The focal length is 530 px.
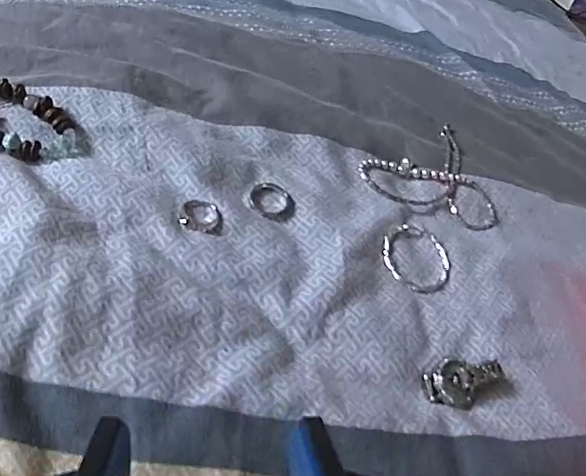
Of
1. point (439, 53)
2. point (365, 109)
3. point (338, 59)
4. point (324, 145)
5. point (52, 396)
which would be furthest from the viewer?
point (439, 53)

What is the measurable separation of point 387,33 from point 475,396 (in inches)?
15.24

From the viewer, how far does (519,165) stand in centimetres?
38.5

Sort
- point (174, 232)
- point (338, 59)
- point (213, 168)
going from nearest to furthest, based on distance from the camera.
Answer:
point (174, 232)
point (213, 168)
point (338, 59)

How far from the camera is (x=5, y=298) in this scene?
0.182 meters

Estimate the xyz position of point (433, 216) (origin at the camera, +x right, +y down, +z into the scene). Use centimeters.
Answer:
(8.4, -1.3, 30.9)

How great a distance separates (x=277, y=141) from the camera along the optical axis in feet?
1.009

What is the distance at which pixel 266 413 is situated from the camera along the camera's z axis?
19.2 centimetres

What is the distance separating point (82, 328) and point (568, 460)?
0.233m

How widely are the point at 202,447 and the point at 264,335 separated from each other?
0.192 ft

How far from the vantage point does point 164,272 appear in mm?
221

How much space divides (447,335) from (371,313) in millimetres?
42

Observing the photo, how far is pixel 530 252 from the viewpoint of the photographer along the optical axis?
1.030ft

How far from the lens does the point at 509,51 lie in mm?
614

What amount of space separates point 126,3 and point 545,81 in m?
0.485

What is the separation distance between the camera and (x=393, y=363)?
230mm

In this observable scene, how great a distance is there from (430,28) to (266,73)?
0.292 meters

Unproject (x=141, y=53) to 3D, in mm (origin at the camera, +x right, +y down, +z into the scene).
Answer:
(-99, -128, 335)

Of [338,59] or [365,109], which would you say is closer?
[365,109]

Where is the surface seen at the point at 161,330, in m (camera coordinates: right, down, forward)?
(-0.051, 0.036, 0.200)

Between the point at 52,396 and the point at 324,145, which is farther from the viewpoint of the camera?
the point at 324,145

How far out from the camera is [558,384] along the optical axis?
0.821 feet

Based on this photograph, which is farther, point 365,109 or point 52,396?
point 365,109
